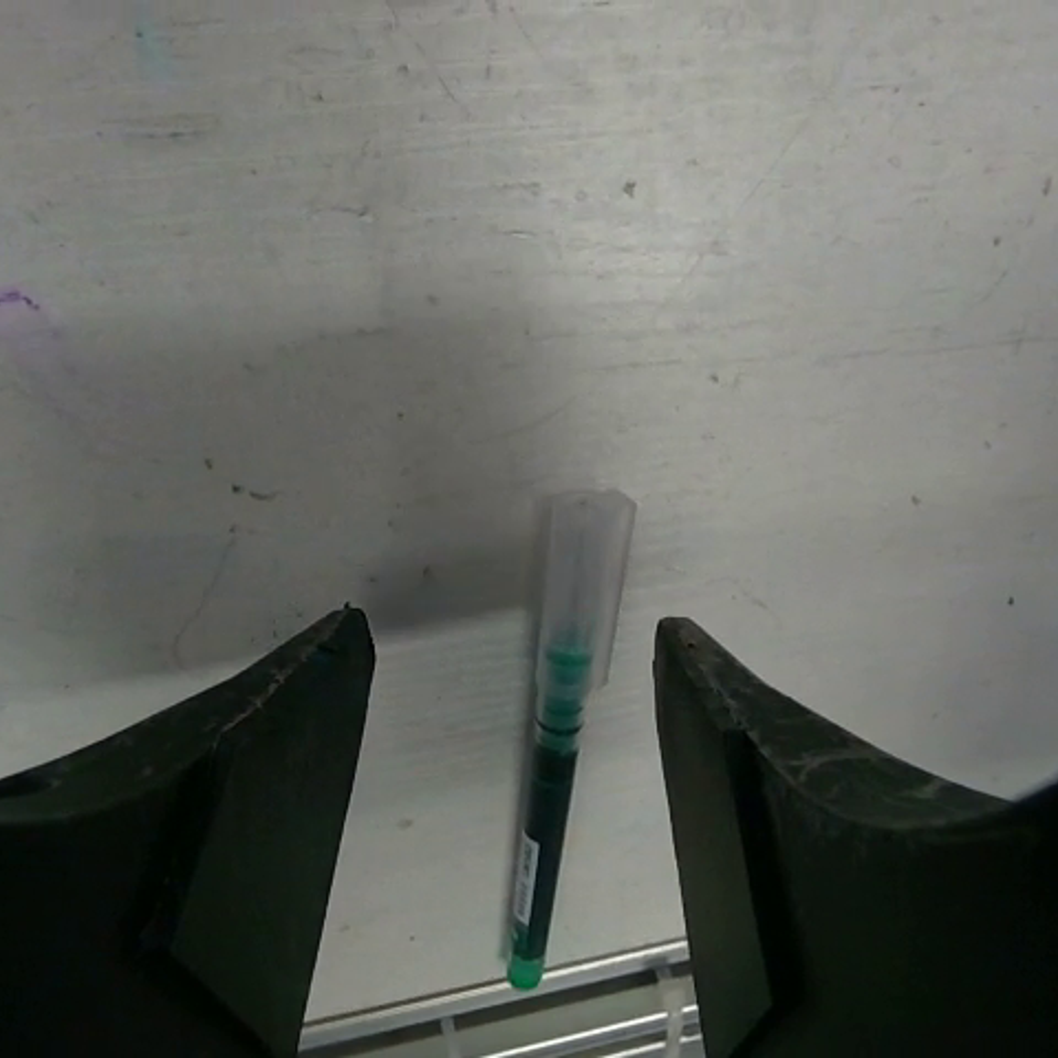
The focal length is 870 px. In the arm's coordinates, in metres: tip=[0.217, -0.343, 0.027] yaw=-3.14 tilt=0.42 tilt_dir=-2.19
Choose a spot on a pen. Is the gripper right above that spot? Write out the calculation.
Pen: pixel (591, 523)
Where the gripper would land: (493, 594)
Gap right in the picture ≈ 0.018 m
Gap up in the picture ≈ 0.013 m
Picture right, in the arm's axes = (cos(yaw), sin(yaw)) = (cos(-3.14), sin(-3.14)) = (-1.000, -0.002)
Picture up, in the arm's axes = (-sin(yaw), cos(yaw)) = (0.002, -1.000)
Move = gap right · picture right + gap up · picture up = 0.018 · (-1.000, -0.002) + 0.013 · (0.002, -1.000) = (-0.018, -0.013) m
New position = tip + move = (0.217, -0.343) + (-0.018, -0.013) = (0.199, -0.356) m
Length of the move = √((-0.018)² + (-0.013)²) = 0.022 m
Lined up (within 0.02 m)? 0.022 ≥ 0.02, so no
